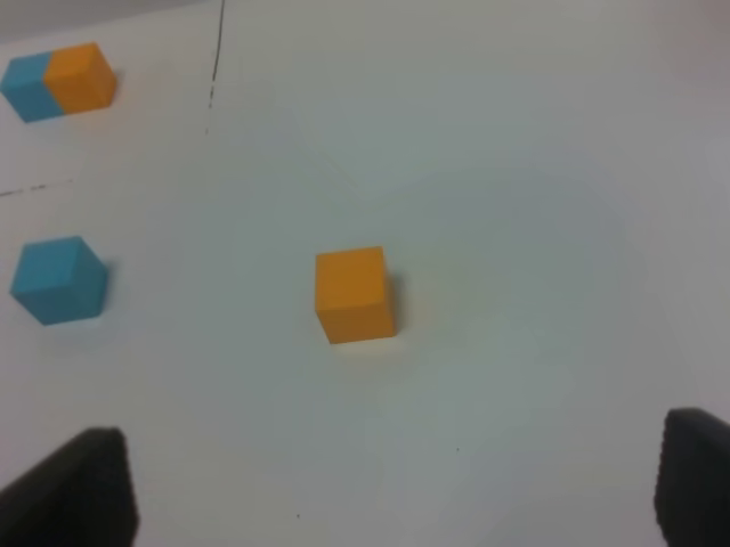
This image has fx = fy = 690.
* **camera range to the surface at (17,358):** 37 centimetres
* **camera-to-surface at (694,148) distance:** 41 centimetres
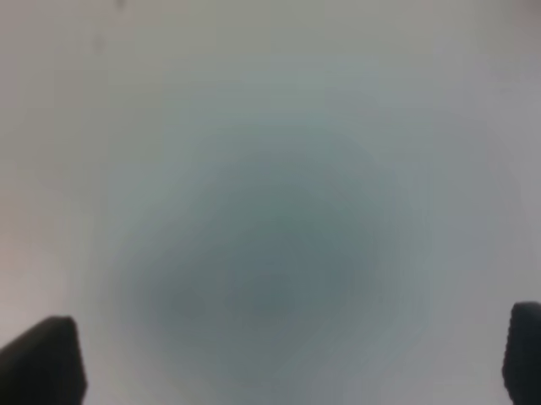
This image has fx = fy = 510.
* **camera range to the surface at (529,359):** 11 centimetres
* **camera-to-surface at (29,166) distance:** 25 centimetres
